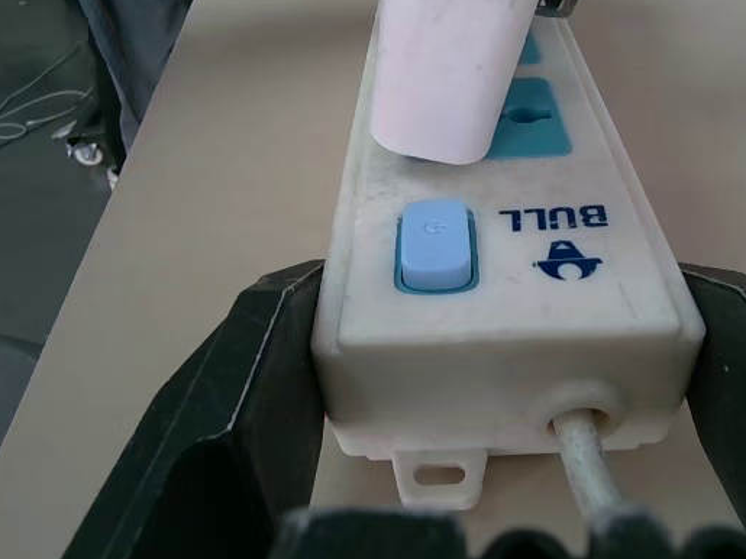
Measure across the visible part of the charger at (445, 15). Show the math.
True size ~ 2.4 cm
Edge pixels: (378, 9), (531, 23)
Size in the image = sqrt((531 - 378)**2 + (23 - 9)**2) = 154 px
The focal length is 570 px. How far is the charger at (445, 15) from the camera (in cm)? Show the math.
Depth = focal length * true size / size in the image = 570 * 2.4 / 154 = 8.9 cm
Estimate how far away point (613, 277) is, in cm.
8.5
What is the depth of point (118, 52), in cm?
83.9
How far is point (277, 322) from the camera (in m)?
0.07
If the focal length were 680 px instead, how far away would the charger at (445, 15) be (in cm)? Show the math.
Depth = focal length * true size / size in the image = 680 * 2.4 / 154 = 10.6 cm
